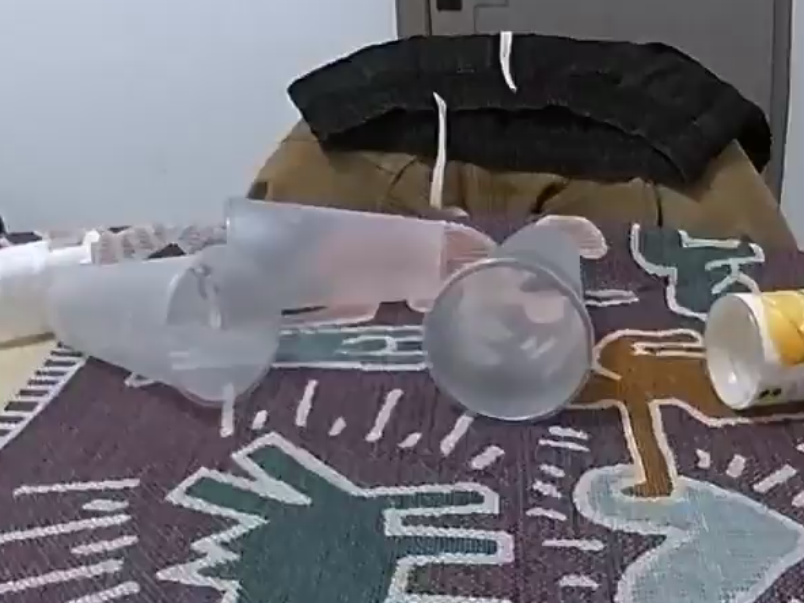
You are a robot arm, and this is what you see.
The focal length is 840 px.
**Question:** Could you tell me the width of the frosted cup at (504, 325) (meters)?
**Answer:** Somewhere near 0.084 meters.

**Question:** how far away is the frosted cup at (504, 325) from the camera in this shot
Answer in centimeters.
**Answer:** 41.7 centimeters from the camera.

